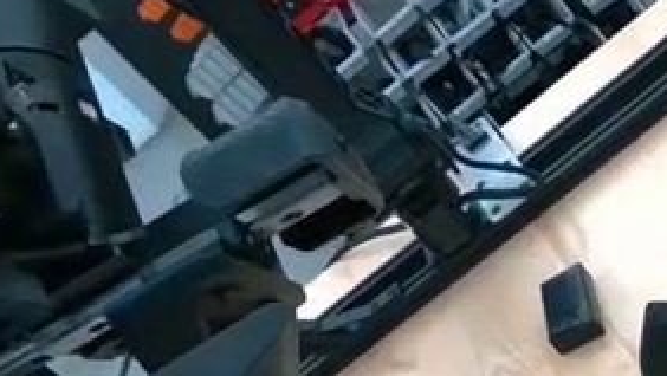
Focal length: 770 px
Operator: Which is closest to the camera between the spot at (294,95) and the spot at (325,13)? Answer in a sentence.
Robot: Of the spot at (294,95) and the spot at (325,13), the lower depth value goes to the spot at (294,95).
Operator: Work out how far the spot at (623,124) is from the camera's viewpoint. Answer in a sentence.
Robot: The spot at (623,124) is at a depth of 24.4 inches.
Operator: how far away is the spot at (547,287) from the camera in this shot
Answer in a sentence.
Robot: By my estimate, the spot at (547,287) is 21.2 inches from the camera.
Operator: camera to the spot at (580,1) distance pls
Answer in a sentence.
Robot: Looking through the camera, the spot at (580,1) is about 90.1 inches away.
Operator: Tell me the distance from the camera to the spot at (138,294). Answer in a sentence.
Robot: The camera is separated from the spot at (138,294) by 7.6 inches.
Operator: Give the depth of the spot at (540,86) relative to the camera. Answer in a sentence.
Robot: The z-distance from the camera to the spot at (540,86) is 93.7 inches.
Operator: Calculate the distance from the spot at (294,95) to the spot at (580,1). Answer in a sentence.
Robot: A string stretched from the spot at (294,95) to the spot at (580,1) would measure 77.3 inches.
